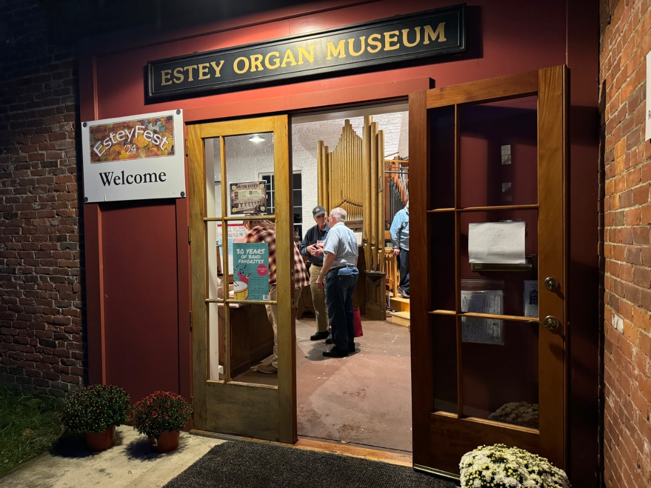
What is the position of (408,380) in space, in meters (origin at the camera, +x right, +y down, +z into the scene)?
(0.80, 1.31, 4.18)

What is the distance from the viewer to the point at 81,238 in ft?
11.5

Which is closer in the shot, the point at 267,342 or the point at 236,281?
the point at 236,281

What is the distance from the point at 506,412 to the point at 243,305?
7.33ft

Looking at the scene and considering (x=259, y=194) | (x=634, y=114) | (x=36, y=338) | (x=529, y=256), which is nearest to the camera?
(x=634, y=114)

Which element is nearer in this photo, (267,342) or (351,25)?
(351,25)

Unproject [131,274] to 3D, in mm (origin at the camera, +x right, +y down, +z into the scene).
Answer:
(-1491, 231, 3342)

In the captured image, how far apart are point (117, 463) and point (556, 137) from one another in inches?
128

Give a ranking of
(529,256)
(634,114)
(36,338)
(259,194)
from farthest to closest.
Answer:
(36,338)
(259,194)
(529,256)
(634,114)

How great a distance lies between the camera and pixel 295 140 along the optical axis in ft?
28.0

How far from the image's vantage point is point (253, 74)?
2.97 m

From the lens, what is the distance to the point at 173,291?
10.6ft

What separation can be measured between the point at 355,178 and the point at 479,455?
548 cm

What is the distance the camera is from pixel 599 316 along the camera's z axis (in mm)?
2256

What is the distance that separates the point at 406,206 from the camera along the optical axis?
726cm

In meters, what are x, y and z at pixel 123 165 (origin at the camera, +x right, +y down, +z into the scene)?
(-1.52, -0.59, 3.29)

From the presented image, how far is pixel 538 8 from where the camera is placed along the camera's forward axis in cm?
236

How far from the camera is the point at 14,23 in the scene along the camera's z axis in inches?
147

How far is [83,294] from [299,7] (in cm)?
275

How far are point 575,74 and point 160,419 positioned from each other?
318cm

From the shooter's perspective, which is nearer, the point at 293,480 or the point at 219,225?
the point at 293,480

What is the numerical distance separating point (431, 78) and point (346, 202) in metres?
4.75

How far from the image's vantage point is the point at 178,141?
314cm
